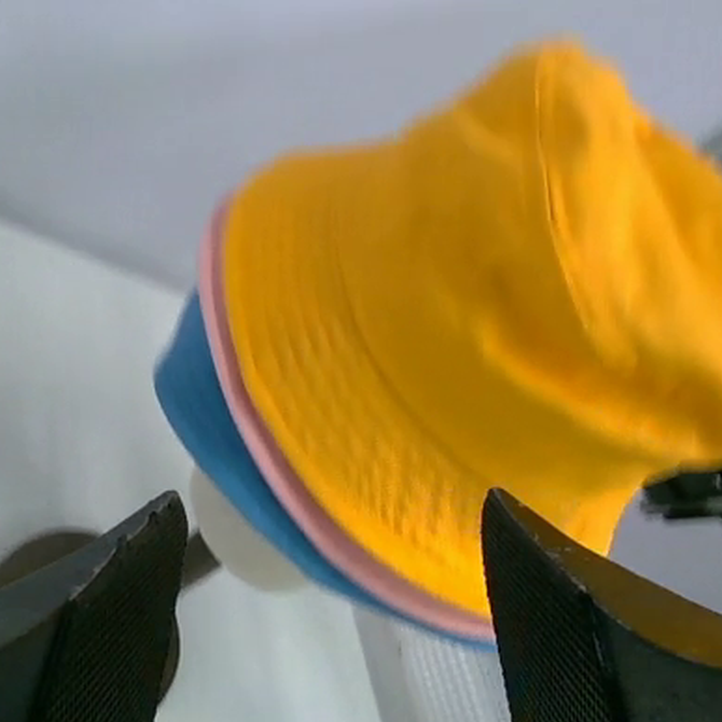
### Measured from the gripper's fingertips, which is farther: the blue hat @ (191,396) or the brim @ (361,452)?
blue hat

### Horizontally in the photo, is the path from the blue hat @ (191,396) to the yellow-orange hat @ (523,293) to the right or to the left?
right

### Judging by the image, which way, down or up, should the brim @ (361,452) go to reach the yellow-orange hat @ (523,293)?
up

### With a forward move of 5.6 in, do the fingertips end up beyond where they'd be level with the yellow-orange hat @ (523,293)? True or false?
True

